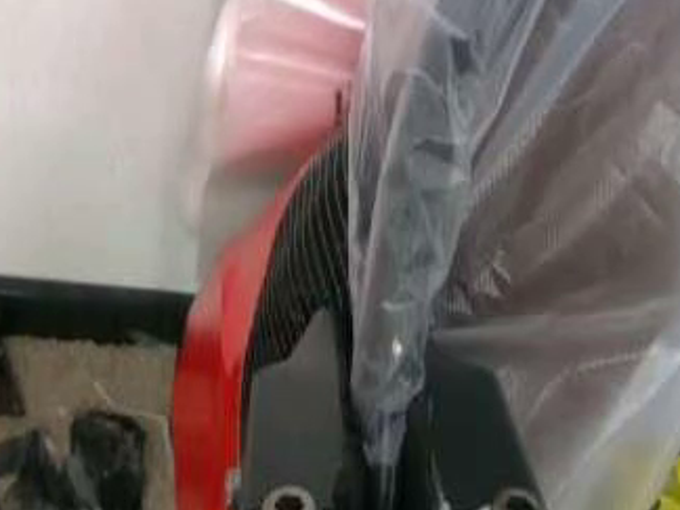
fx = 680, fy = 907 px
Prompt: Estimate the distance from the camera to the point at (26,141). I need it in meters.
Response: 0.38 m.

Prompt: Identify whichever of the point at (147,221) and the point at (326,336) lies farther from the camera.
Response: The point at (147,221).

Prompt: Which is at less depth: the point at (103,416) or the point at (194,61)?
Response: The point at (194,61).

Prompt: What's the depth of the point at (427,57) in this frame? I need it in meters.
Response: 0.11 m.

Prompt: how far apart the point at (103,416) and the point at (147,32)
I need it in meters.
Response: 0.24 m.

